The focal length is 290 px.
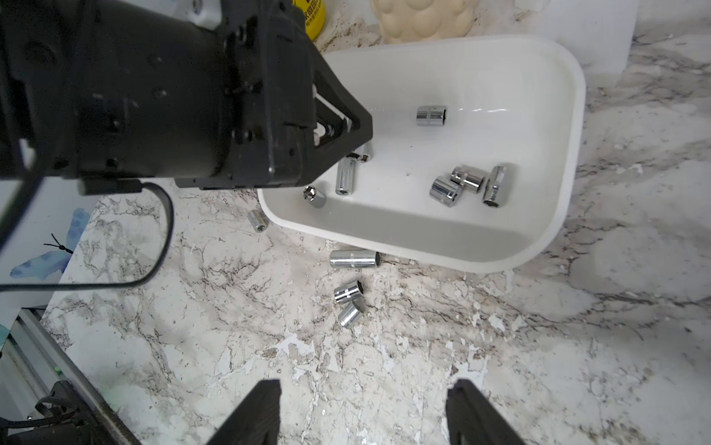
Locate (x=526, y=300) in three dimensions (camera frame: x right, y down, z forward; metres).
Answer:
(0.130, 0.055, 0.221)

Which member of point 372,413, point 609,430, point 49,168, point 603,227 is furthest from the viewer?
point 372,413

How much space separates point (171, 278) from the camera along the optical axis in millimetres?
383

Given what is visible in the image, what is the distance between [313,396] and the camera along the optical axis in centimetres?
26.4

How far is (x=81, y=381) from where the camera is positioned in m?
0.392

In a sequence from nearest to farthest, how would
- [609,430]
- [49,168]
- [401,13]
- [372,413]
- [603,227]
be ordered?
[49,168], [609,430], [603,227], [372,413], [401,13]

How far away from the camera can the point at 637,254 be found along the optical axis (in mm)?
204

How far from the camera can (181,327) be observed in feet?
1.156

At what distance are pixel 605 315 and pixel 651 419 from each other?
5.9 centimetres

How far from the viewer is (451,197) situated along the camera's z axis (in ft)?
0.827

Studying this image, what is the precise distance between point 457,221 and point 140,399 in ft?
1.351

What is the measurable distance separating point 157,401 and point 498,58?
1.556ft

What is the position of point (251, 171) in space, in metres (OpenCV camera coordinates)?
(-0.040, -0.018, 0.114)

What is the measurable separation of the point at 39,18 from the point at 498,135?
27.8 centimetres

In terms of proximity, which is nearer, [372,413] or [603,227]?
[603,227]

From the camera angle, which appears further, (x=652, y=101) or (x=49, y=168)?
(x=652, y=101)

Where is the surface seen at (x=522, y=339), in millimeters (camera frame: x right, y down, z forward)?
(124, 81, 215)

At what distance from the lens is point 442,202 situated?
0.259 m

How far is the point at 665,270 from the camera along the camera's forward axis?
7.70 inches

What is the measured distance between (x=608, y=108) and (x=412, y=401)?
269 millimetres

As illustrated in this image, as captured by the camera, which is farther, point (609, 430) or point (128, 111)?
point (609, 430)

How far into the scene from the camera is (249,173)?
115mm

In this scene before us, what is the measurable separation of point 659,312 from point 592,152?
11.5 cm
